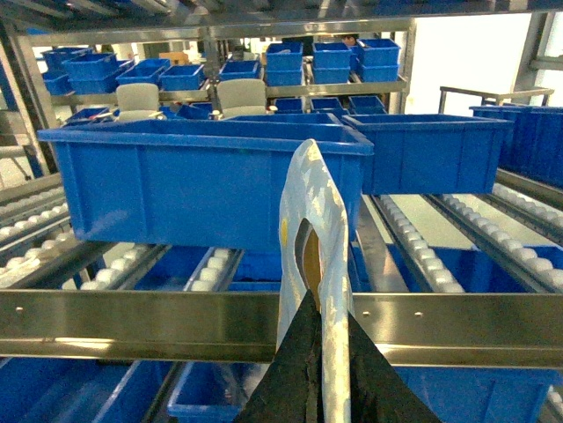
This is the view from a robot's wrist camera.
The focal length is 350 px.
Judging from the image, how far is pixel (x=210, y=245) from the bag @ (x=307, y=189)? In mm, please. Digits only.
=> 458
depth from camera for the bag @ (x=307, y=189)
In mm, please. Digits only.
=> 115
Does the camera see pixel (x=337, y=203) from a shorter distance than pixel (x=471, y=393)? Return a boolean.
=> True
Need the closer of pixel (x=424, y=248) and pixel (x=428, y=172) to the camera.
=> pixel (x=424, y=248)
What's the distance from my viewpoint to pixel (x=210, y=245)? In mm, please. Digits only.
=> 552
